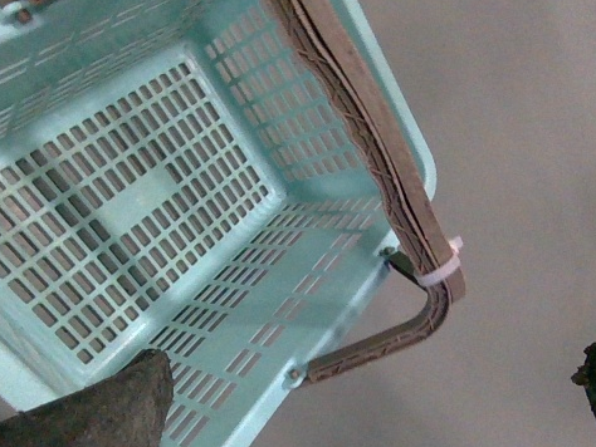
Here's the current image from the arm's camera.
1. How far from the camera would you say the spot at pixel column 263, row 83 is? Answer in a sentence.
The distance from the camera to the spot at pixel column 263, row 83 comes out to 520 mm.
2. From where this photo was taken, how far away is the spot at pixel column 174, row 54? Answer in a sentence.
The z-distance from the camera to the spot at pixel column 174, row 54 is 525 mm.
3. What's the camera depth reading for the spot at pixel column 333, row 303? Answer in a sentence.
The distance from the camera to the spot at pixel column 333, row 303 comes out to 386 mm.
4. need distance the spot at pixel column 174, row 54 to the spot at pixel column 219, row 319
Answer in a sentence.
The segment joining the spot at pixel column 174, row 54 and the spot at pixel column 219, row 319 has a length of 273 mm.
5. Please tell me the depth of the spot at pixel column 44, row 441 as seen from the camera. Answer in a sentence.
From where the picture was taken, the spot at pixel column 44, row 441 is about 69 mm away.
6. What's the depth of the spot at pixel column 219, row 319 in this frame? Answer in a sentence.
The camera sees the spot at pixel column 219, row 319 at a depth of 451 mm.
7. What distance is the spot at pixel column 94, row 387 from the camera at? Answer in a sentence.
The distance from the camera to the spot at pixel column 94, row 387 is 84 mm.
8. I need to know: is the spot at pixel column 149, row 236 over 200 mm from the camera? (yes/no)
yes
